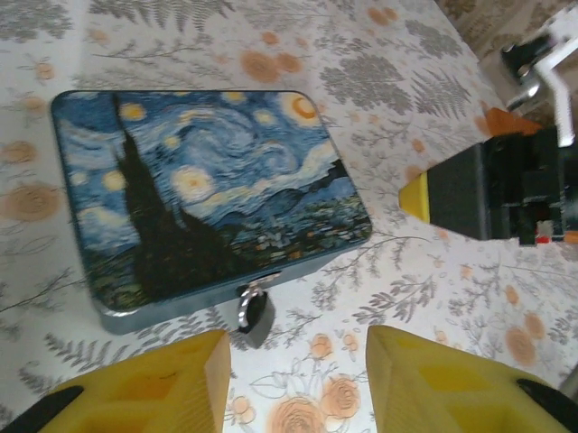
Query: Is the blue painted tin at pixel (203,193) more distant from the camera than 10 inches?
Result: no
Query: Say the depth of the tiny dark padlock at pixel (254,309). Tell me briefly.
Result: 9.0 inches, roughly.
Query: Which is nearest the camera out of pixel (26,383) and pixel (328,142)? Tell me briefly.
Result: Looks like pixel (26,383).
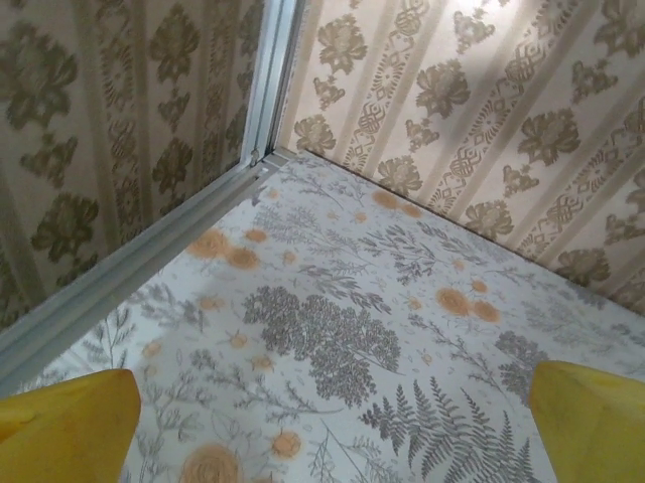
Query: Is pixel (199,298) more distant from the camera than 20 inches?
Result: no
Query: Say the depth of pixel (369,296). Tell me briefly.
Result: 16.6 inches, roughly.
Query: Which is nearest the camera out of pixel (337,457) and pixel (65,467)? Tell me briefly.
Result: Looks like pixel (65,467).
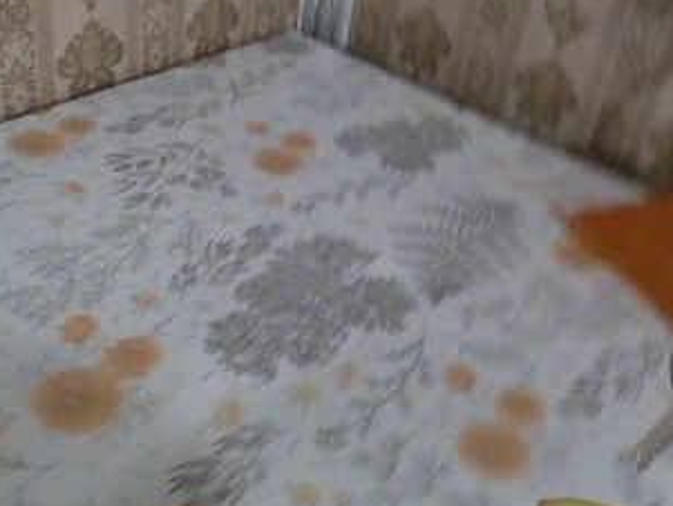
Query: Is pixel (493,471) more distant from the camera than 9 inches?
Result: yes
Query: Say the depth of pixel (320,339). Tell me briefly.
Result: 20.6 inches, roughly.
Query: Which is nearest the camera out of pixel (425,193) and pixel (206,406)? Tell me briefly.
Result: Looks like pixel (206,406).
